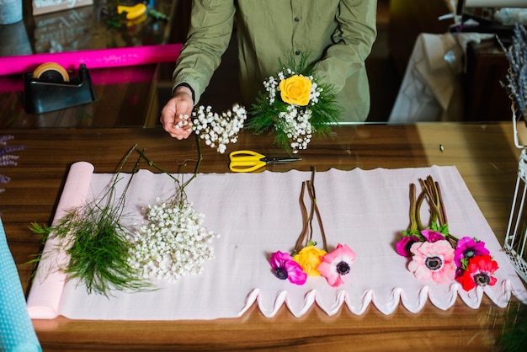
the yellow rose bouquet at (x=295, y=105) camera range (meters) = 2.041
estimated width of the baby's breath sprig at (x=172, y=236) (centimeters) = 16.1
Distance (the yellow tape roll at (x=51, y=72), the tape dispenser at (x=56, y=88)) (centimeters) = 5.0
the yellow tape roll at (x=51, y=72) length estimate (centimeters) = 9.3
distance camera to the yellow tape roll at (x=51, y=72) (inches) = 94.8
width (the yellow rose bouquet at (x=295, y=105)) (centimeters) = 19.2
